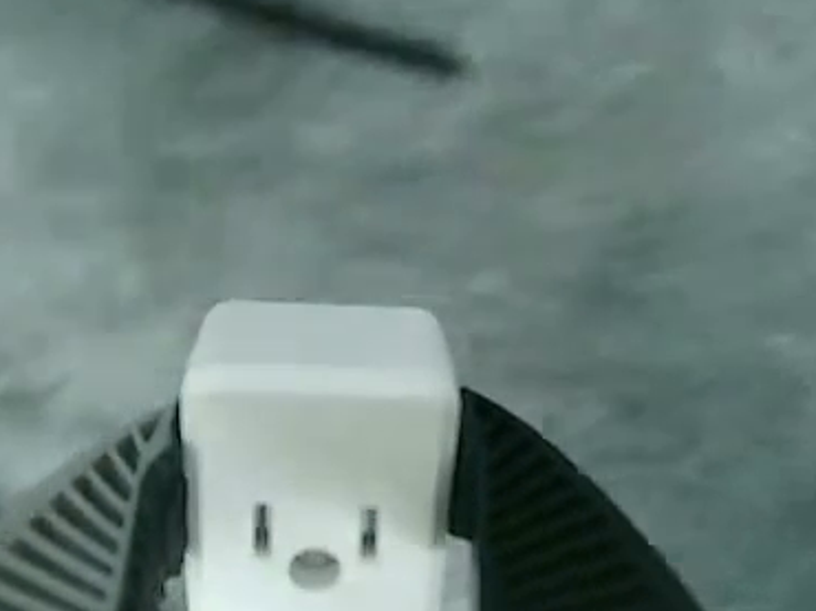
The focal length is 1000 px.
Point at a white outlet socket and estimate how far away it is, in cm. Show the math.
Location: (314, 506)
Edge pixels: (187, 522), (448, 532)
Apparent size = sqrt((448 - 187)^2 + (532 - 522)^2) = 261 px
Actual size ≈ 3.0 cm
Depth = focal length * actual size / apparent size = 1000 * 3.0 / 261 = 11.5 cm
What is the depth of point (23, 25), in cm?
15.7
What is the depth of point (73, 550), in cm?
9.6
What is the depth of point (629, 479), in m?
0.21
